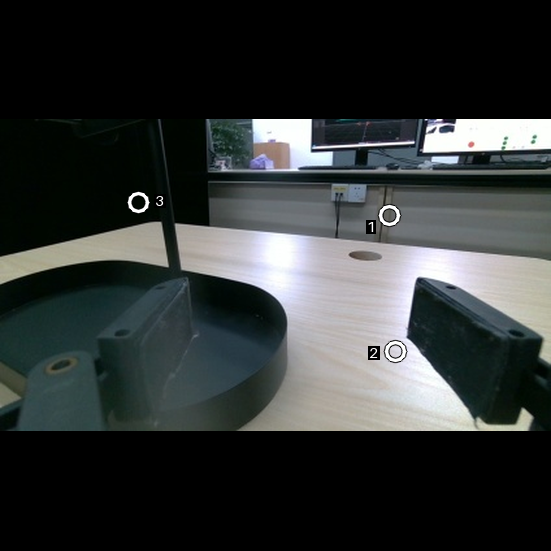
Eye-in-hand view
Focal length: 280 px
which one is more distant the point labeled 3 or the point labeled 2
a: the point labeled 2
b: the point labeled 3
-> b
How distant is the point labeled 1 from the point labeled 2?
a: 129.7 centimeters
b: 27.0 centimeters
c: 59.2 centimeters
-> a
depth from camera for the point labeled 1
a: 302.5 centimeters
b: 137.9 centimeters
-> b
